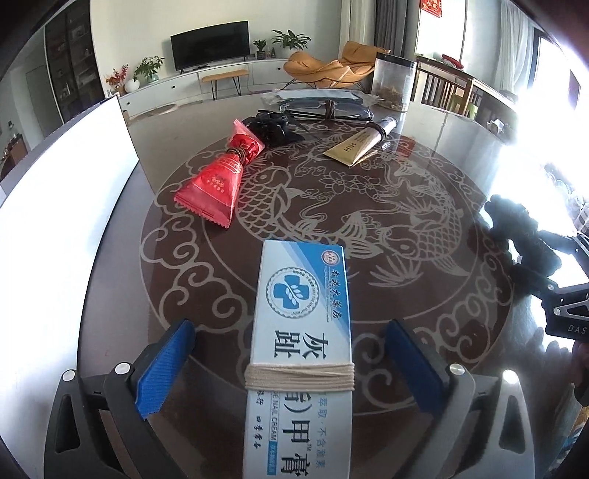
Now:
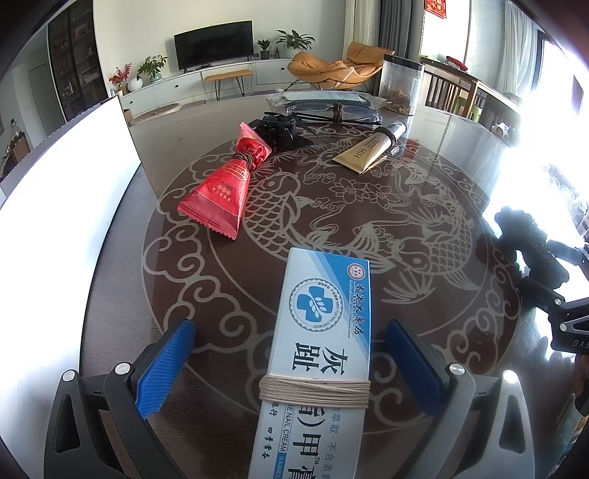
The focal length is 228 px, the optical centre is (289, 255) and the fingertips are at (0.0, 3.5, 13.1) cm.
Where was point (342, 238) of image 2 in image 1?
[331, 226]
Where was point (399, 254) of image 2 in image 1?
[386, 240]
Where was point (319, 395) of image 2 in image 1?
[303, 380]
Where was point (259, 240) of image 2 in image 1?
[250, 228]
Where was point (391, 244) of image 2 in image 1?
[378, 231]
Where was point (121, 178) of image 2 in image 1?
[119, 174]
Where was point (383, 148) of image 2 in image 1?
[373, 142]
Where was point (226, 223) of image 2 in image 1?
[219, 212]
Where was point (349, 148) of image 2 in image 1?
[340, 142]
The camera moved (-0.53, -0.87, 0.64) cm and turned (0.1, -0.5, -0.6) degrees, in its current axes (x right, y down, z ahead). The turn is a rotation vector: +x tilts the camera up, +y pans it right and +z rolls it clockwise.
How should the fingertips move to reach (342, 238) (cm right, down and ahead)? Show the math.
Match in image 1: (331, 226)
Lens distortion: too large to triangulate
Depth ≈ 15.0 cm
Right of the camera = (x - centre x) * depth / focal length = (342 - 289) * 15.0 / 228 = 3.5 cm
Down from the camera = (y - centre y) * depth / focal length = (238 - 255) * 15.0 / 228 = -1.1 cm
From the fingertips = (right, down, depth) - fingertips = (3.5, -1.1, 15.0) - (0.0, 3.5, 13.1) = (3.5, -4.6, 1.9) cm
Between the fingers? no
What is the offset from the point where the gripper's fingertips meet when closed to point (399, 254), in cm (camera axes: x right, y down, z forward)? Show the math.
Match in image 1: (386, 240)
Lens distortion: small
With the camera's turn undone = (386, 240) rotated by (-0.1, 0.5, 0.6) degrees = (388, 241)
Parallax in y = 241 - 254 = -13 px
Pixels from centre = 241 - 255 = -14 px
Depth = (focal length * move down - pixels from centre * move ahead) / parallax = (228 * (-0.87) - (-14) * 0.64) / (-13) = (-198.36 - (-8.96)) / (-13) = -189.4 / (-13) = 14.6 cm
Right of the camera ≈ 7.8 cm
Down from the camera ≈ -0.1 cm
From the fingertips = (right, down, depth) - fingertips = (7.8, -0.1, 14.6) - (0.0, 3.5, 13.1) = (7.8, -3.6, 1.5) cm
Between the fingers? no
